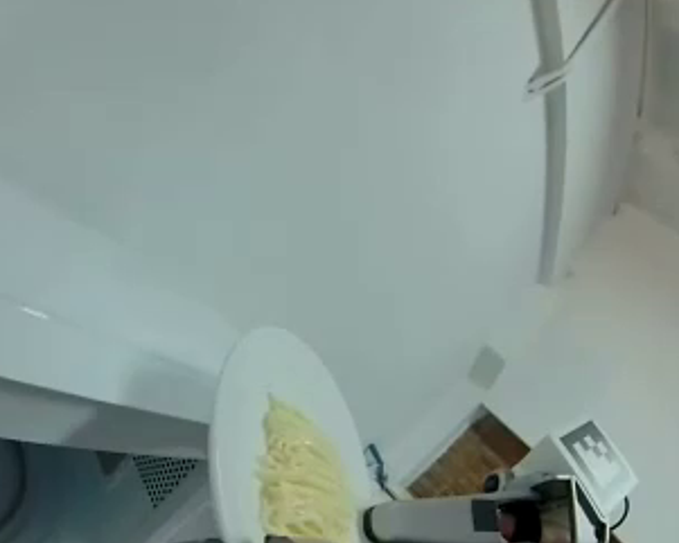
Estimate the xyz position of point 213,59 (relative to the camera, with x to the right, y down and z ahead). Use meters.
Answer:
(-0.154, -0.301, 0.440)

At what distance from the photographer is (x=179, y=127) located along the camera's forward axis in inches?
17.57

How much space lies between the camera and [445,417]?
1821 mm

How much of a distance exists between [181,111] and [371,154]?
0.38m

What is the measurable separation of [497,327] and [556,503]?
5.983 feet

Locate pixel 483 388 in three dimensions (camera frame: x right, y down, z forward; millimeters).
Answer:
(839, 618, 1862)

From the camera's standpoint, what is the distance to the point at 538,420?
169.4cm

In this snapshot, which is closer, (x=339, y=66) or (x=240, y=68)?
(x=240, y=68)

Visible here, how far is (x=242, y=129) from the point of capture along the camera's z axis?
1.680 feet

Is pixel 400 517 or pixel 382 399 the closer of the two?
pixel 400 517

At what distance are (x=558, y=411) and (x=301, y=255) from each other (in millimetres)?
1768

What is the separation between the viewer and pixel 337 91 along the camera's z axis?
59.4 cm

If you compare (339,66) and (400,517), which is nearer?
(400,517)

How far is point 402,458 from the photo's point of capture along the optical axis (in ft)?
5.74

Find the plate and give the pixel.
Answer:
(240, 431)

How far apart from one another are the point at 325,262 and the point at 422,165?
323 millimetres

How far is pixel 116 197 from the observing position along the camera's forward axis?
419 mm

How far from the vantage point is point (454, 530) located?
0.16 meters
